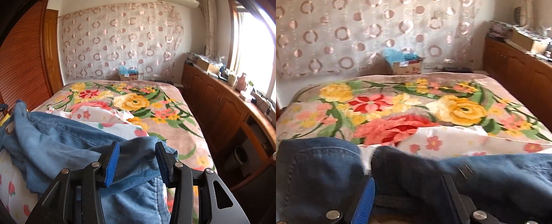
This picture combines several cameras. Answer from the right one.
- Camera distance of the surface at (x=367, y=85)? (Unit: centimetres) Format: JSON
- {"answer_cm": 111.4}
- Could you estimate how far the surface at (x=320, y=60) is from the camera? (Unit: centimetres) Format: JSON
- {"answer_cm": 160.6}
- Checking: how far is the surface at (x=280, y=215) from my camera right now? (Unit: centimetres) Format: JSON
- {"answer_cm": 14.4}
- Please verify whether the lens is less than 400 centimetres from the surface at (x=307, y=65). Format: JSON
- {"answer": true}
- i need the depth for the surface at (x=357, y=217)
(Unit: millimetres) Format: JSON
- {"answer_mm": 69}
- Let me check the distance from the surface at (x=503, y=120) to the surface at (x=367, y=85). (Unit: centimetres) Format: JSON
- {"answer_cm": 81.4}
